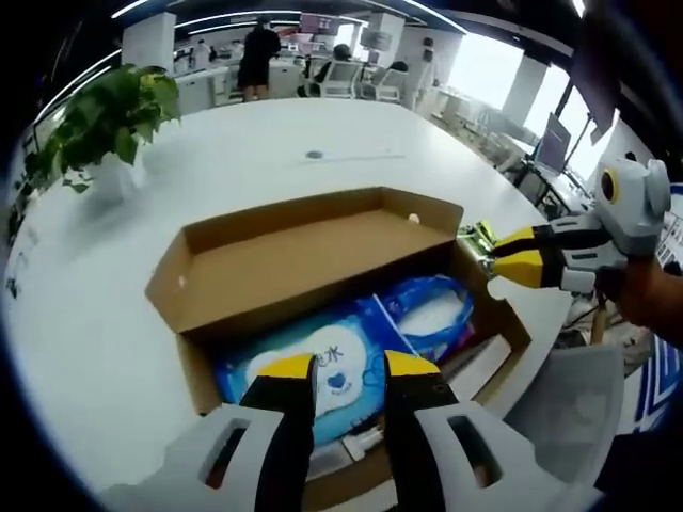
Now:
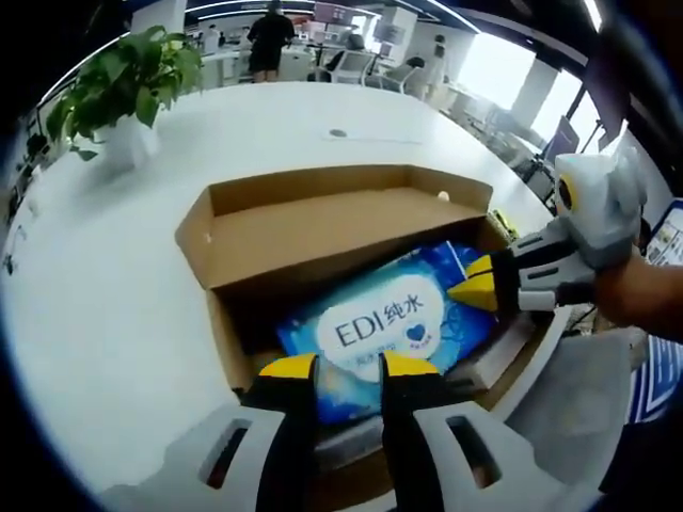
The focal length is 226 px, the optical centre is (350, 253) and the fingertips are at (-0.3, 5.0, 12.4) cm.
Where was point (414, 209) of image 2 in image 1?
[383, 236]
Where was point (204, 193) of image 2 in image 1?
[178, 237]
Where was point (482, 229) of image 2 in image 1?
[453, 254]
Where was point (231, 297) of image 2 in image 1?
[199, 338]
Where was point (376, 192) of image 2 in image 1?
[347, 218]
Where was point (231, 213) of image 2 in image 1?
[207, 251]
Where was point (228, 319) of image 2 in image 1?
[199, 356]
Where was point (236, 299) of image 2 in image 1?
[204, 339]
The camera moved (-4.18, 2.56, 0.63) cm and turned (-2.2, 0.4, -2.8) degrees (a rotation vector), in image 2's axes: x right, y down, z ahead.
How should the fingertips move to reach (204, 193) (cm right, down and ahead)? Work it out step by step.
In image 1: (178, 237)
Lens distortion: too large to triangulate
Depth ≈ 18.9 cm
Right of the camera ≈ -14.9 cm
Down from the camera ≈ -6.1 cm
From the fingertips = (right, down, depth) - fingertips = (-14.9, -6.1, 18.9) - (-0.3, 5.0, 12.4) = (-14.6, -11.1, 6.5) cm
Would closing now pinch that exact spot? no
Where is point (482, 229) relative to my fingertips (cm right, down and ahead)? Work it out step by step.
In image 1: (453, 254)
Lens distortion: too large to triangulate
Depth ≈ 24.1 cm
Right of the camera ≈ 16.2 cm
Down from the camera ≈ -2.9 cm
From the fingertips = (right, down, depth) - fingertips = (16.2, -2.9, 24.1) - (-0.3, 5.0, 12.4) = (16.5, -7.9, 11.7) cm
Would closing now pinch that exact spot? no
